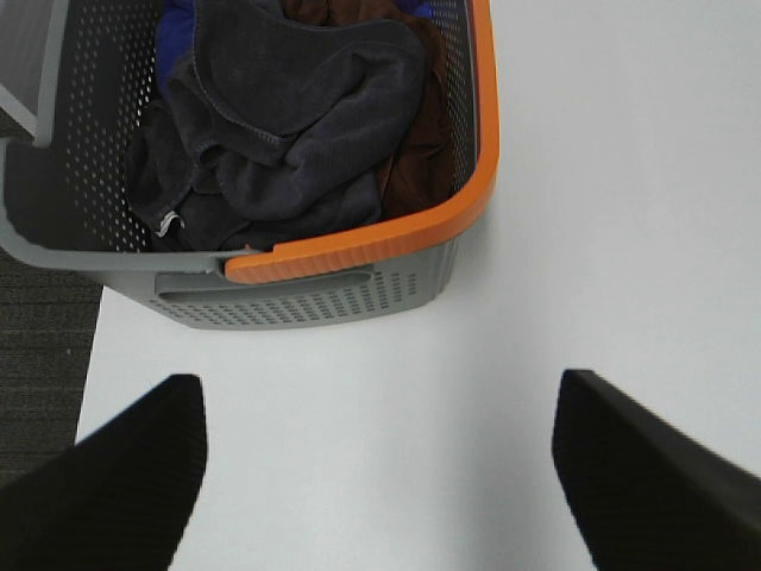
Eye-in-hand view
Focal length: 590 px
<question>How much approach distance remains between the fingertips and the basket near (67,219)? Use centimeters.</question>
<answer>~24.2 cm</answer>
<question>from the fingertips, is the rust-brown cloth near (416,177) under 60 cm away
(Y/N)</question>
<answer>Y</answer>
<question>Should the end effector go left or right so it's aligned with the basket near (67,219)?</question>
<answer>left</answer>
